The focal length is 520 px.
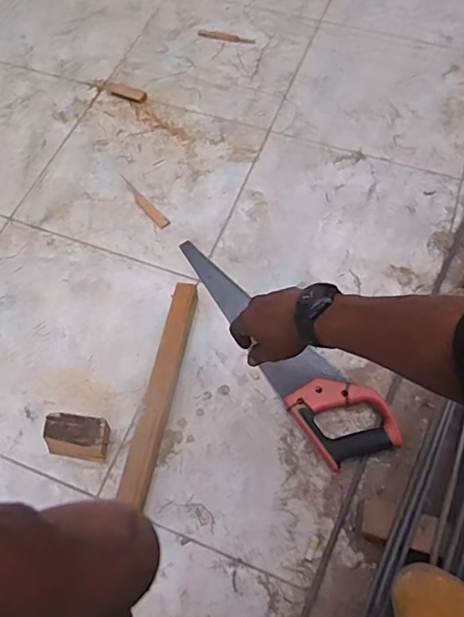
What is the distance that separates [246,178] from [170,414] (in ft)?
1.60

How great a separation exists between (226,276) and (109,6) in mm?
812

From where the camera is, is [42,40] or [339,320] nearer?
[339,320]

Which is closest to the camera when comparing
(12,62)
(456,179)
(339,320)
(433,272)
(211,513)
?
(339,320)

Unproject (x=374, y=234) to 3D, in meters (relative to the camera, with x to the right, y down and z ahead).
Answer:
(0.259, -0.135, 0.954)

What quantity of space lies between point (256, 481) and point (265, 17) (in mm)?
1077

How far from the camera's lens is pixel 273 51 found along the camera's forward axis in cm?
118.2

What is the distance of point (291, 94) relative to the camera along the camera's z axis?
111.2 centimetres

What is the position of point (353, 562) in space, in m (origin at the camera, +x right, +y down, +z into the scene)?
(0.161, 0.340, 0.700)

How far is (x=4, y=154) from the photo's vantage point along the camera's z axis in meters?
1.03

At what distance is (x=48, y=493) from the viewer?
2.418ft

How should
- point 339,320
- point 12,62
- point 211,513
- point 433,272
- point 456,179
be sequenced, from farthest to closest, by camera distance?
point 12,62 → point 456,179 → point 433,272 → point 211,513 → point 339,320

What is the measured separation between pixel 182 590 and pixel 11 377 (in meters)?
0.41

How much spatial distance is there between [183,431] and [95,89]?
780 mm

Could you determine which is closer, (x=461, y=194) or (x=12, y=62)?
(x=461, y=194)

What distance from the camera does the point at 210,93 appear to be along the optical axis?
112.0 centimetres

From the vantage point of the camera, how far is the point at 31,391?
805 mm

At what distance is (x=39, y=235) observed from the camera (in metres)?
0.94

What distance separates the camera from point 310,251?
3.040 feet

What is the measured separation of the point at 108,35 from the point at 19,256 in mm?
621

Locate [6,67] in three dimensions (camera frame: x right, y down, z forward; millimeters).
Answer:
(-515, -552, 1148)

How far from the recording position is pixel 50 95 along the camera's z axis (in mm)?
1106
